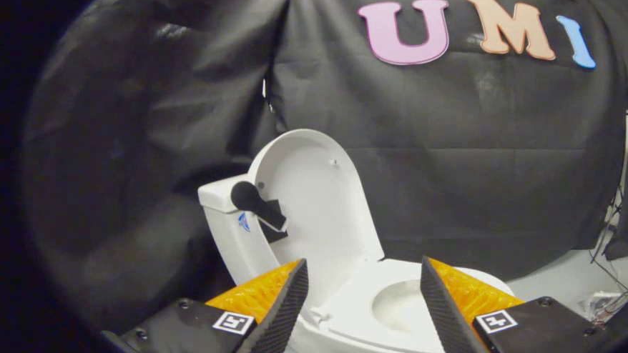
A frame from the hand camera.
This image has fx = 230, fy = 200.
**Check the photo: how much farther is the spot at (491, 211) than the tank at (229, 221)? Use mm.**
230 millimeters

**Check the photo: how much farther is the spot at (285, 129) than the spot at (458, 94)? Use mm.**
245 millimeters

**Check the photo: how much farther is the spot at (480, 206) than the toilet lid at (318, 193)? Use mm.**
109 millimeters

